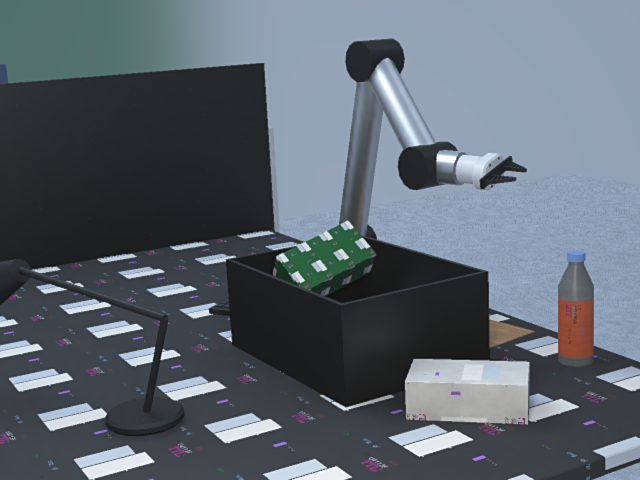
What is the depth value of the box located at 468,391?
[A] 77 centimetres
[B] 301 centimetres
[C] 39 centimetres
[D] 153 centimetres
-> [D] 153 centimetres
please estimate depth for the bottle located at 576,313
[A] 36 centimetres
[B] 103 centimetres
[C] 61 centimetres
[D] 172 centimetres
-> [D] 172 centimetres
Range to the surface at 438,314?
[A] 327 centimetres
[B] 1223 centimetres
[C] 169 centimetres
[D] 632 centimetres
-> [C] 169 centimetres
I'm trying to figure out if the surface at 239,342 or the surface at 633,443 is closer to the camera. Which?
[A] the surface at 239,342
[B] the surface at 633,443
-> [B] the surface at 633,443
